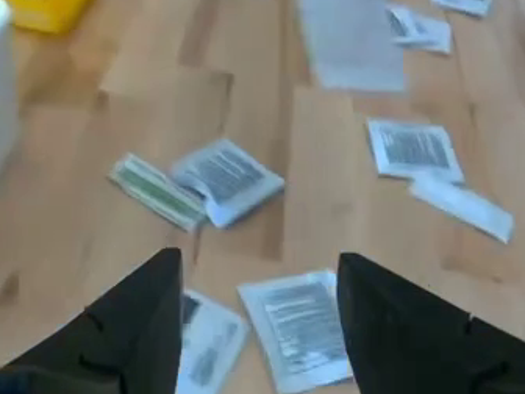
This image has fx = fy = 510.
the white square packet near (213, 327) side relative to gripper (left/right):
left
end effector approach distance the white square packet near (213, 327):
10.1 cm
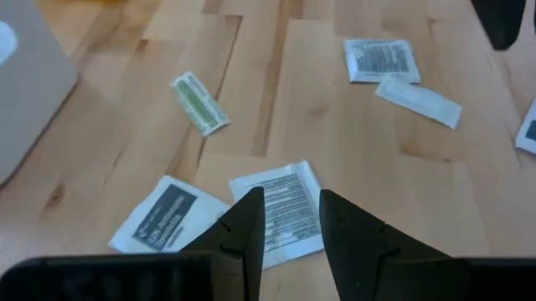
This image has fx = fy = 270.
the green strip side relative to gripper (left/right):
left
end effector approach distance the small white packet near (378, 58):
14.4 cm
